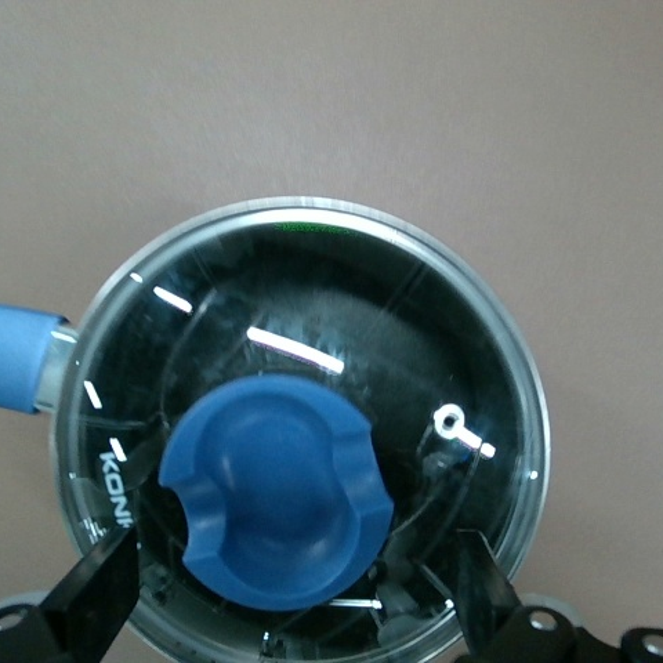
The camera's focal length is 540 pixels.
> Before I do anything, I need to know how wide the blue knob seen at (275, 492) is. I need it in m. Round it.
0.05 metres
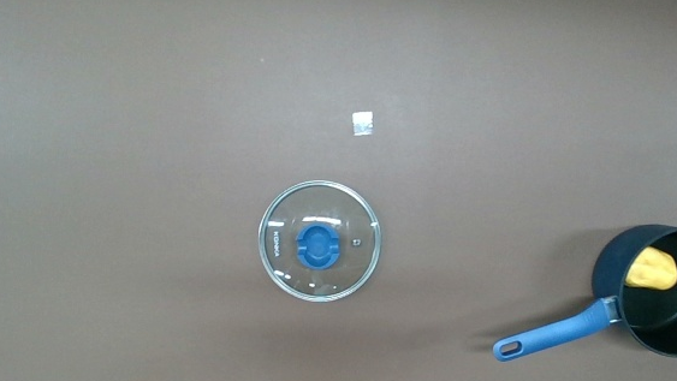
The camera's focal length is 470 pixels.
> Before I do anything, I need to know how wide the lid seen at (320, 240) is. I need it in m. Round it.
0.17 metres
